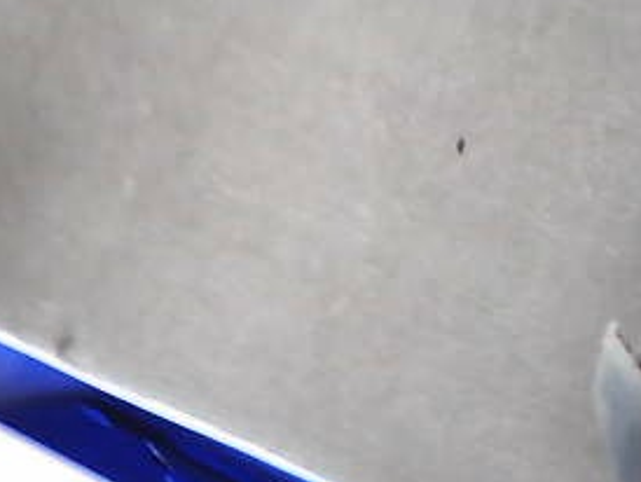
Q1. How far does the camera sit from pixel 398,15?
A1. around 15.7 inches

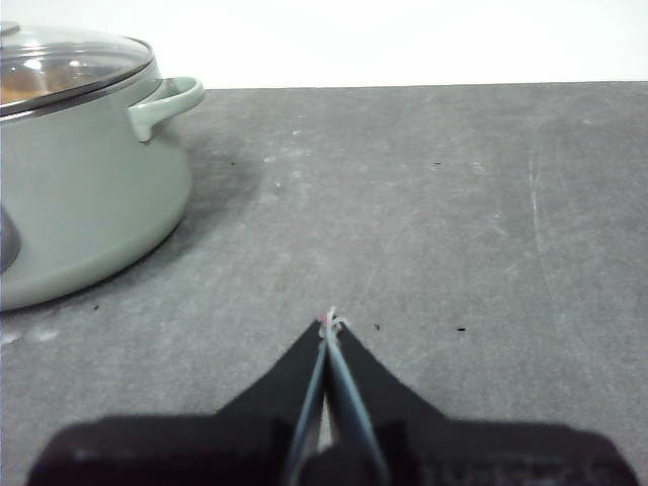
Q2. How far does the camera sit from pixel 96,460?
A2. around 2.0 inches

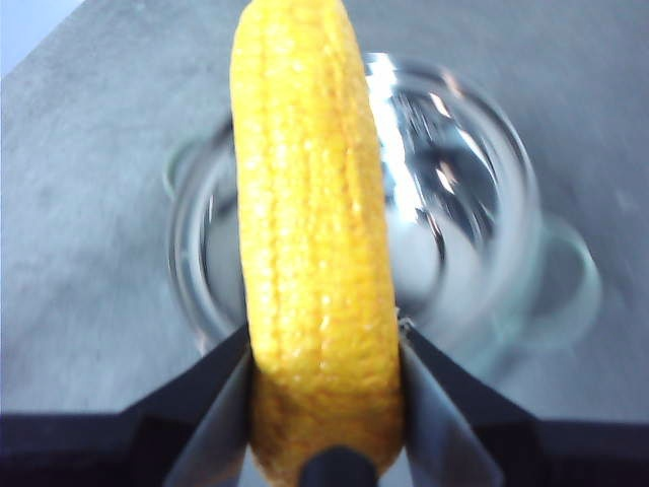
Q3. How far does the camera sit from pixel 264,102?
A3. around 4.1 inches

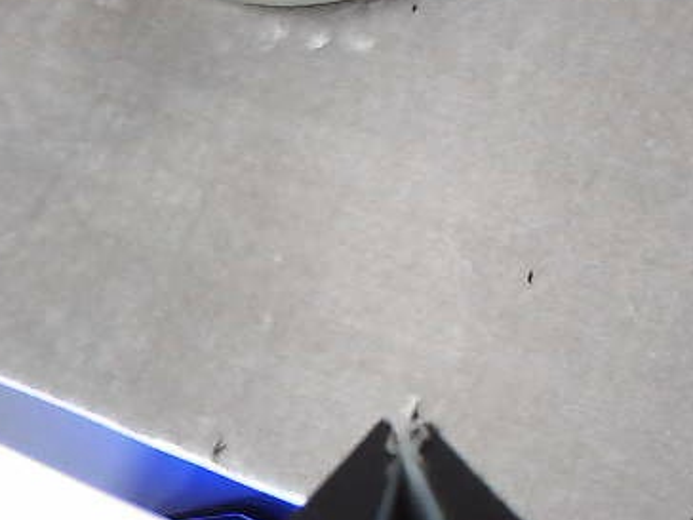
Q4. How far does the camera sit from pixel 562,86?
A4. around 16.4 inches

